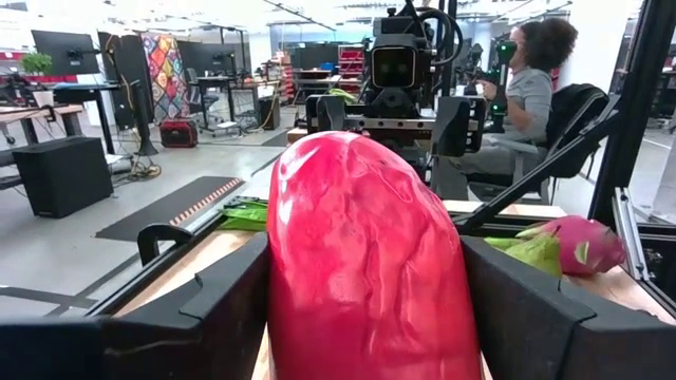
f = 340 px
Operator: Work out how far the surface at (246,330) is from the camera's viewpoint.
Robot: 79 mm
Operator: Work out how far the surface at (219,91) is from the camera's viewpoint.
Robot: 5770 mm
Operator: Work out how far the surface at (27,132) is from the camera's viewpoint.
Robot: 3122 mm
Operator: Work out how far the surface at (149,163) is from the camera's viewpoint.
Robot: 3992 mm
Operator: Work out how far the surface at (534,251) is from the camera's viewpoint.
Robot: 462 mm
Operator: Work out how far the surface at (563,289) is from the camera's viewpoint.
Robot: 70 mm
